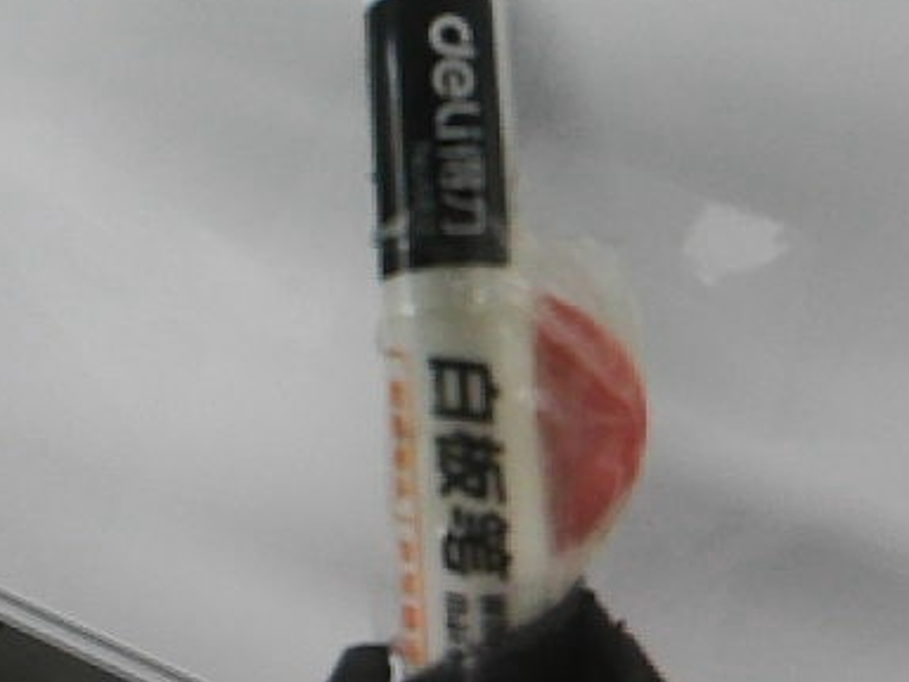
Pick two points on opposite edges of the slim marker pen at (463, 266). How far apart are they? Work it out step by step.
Real span ≈ 1.3 cm
Edges: (383, 271), (513, 264)
Apparent span = √((513 - 383)² + (271 - 264)²) = 130 px
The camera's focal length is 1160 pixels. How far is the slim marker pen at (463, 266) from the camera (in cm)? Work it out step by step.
Depth = focal length × real span / apparent span = 1160 × 1.3 / 130 = 11.6 cm
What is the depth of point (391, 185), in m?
0.12
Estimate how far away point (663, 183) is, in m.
0.17
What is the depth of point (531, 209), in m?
0.18
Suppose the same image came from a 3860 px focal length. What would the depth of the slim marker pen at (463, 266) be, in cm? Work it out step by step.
Depth = focal length × real span / apparent span = 3860 × 1.3 / 130 = 38.6 cm
